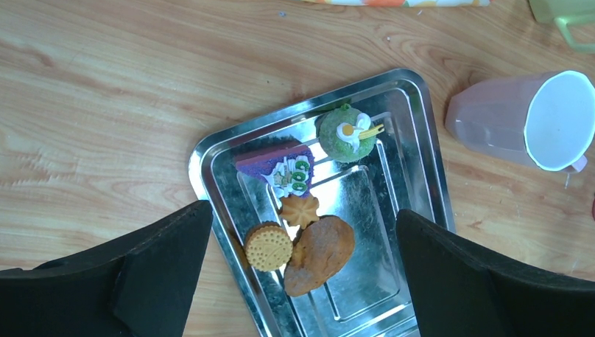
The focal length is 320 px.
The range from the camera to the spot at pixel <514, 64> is 0.368 meters.
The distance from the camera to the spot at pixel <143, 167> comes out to 0.289 meters.
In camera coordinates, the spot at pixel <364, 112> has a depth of 0.330 meters.
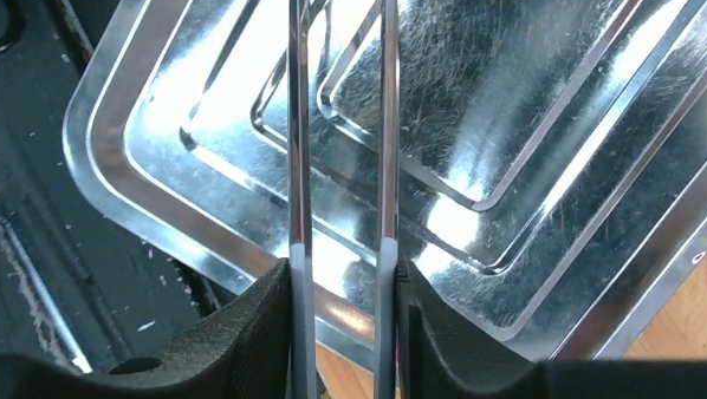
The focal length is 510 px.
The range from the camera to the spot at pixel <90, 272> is 0.238 meters.
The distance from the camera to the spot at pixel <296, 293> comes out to 0.130 meters.
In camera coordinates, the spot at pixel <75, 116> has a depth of 0.216 meters.
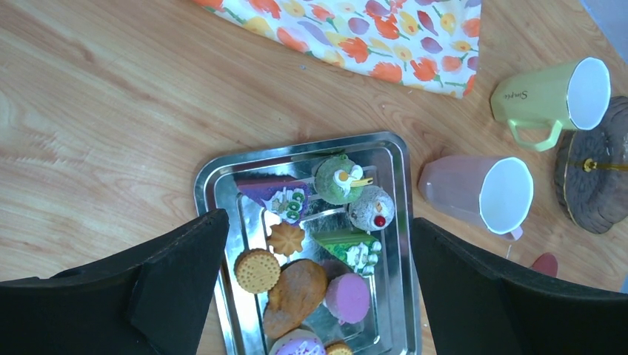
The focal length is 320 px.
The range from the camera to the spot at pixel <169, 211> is 0.318 meters.
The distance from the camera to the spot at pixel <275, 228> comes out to 0.356 meters.
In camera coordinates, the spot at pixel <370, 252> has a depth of 0.372 meters.
